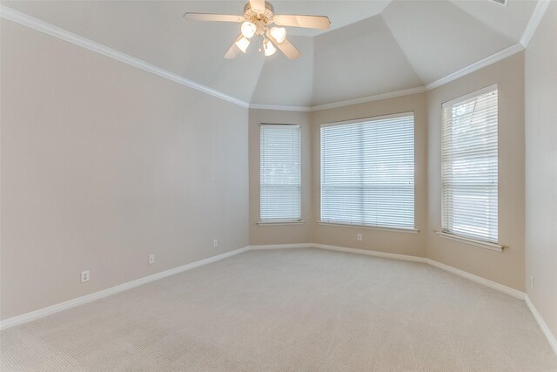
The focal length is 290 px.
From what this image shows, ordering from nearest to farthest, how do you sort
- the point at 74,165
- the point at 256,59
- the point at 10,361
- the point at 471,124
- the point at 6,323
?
the point at 10,361
the point at 6,323
the point at 74,165
the point at 471,124
the point at 256,59

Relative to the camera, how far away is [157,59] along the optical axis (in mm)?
3791

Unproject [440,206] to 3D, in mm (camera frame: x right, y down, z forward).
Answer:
(2443, 314, 4402)

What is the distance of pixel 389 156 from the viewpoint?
16.6 feet

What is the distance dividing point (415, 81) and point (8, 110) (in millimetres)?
5104

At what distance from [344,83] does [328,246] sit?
3.00 m

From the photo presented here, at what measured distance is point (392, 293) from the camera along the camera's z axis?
3438 millimetres

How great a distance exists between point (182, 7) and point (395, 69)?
3.14m

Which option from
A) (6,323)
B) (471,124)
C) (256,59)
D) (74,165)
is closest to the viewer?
(6,323)

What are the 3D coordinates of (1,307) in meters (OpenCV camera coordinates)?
(-2.46, 1.07, 2.60)

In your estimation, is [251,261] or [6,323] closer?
[6,323]

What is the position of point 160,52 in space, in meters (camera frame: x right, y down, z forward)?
(-1.50, -1.70, 3.73)

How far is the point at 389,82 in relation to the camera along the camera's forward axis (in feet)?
15.6

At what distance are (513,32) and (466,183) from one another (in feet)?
5.95

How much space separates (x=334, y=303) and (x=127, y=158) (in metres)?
2.98

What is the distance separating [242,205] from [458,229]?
349cm

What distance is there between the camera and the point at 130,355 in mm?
2211

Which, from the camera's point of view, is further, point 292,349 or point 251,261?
point 251,261

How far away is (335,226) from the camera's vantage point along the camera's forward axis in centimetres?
559

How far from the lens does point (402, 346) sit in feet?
7.58

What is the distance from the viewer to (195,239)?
179 inches

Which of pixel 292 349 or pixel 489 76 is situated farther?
pixel 489 76

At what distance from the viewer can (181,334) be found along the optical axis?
2.51 meters
